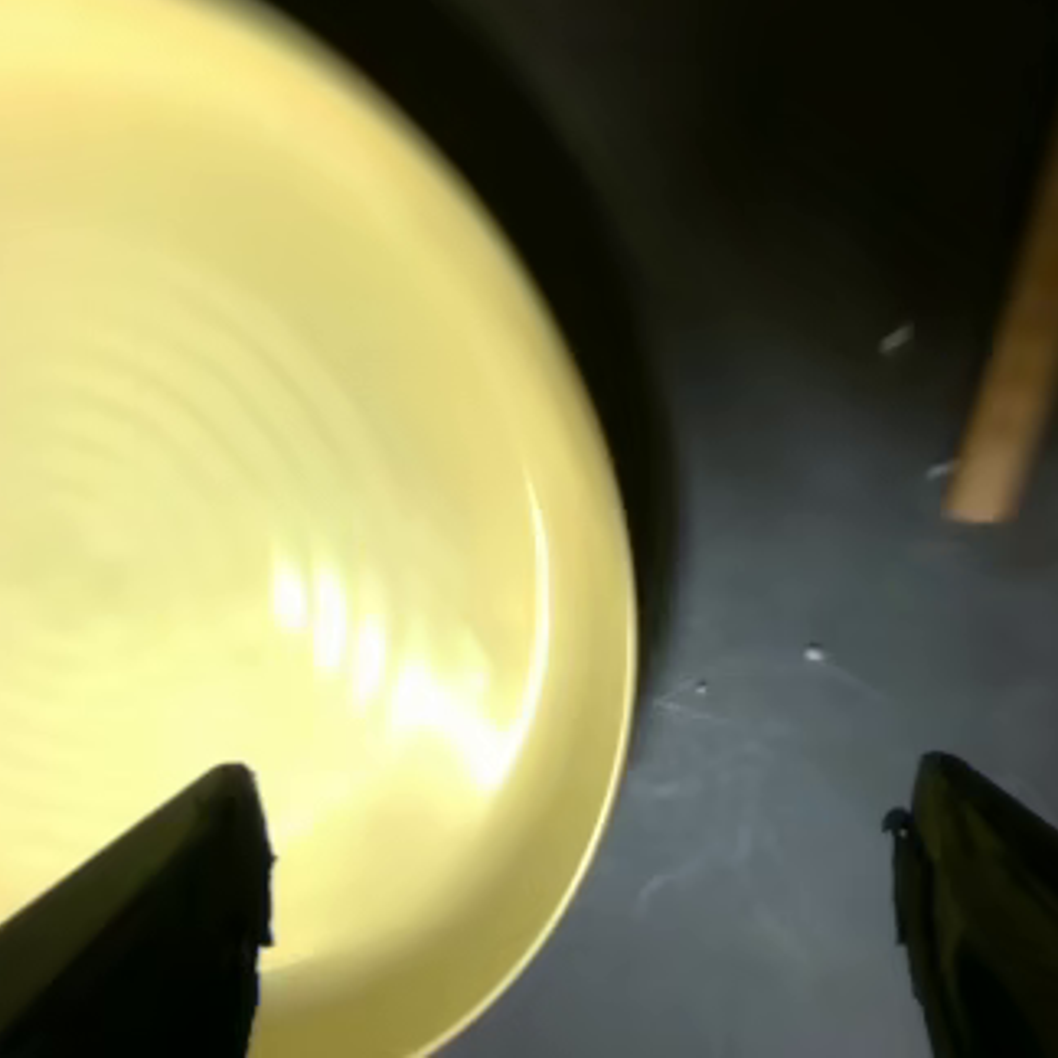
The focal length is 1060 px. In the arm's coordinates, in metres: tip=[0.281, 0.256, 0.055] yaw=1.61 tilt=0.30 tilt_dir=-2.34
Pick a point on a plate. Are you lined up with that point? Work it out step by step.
Plate: at (21, 442)
Going straight down, the gripper lands at: (656, 617)
Gap right in the picture ≈ -0.098 m
Gap up in the picture ≈ 0.023 m
Picture right, in the arm's axes = (cos(yaw), sin(yaw)) = (cos(1.61), sin(1.61)) = (-0.039, 0.999)
Picture up, in the arm's axes = (-sin(yaw), cos(yaw)) = (-0.999, -0.039)
Move = gap right × picture right + gap up × picture up = -0.098 × (-0.039, 0.999) + 0.023 × (-0.999, -0.039) = (-0.019, -0.099) m
Goal = tip + move = (0.281, 0.256) + (-0.019, -0.099) = (0.262, 0.157) m
Length of the move = √((-0.019)² + (-0.099)²) = 0.101 m
Lined up (within 0.02 m)? 0.101 ≥ 0.02, so no
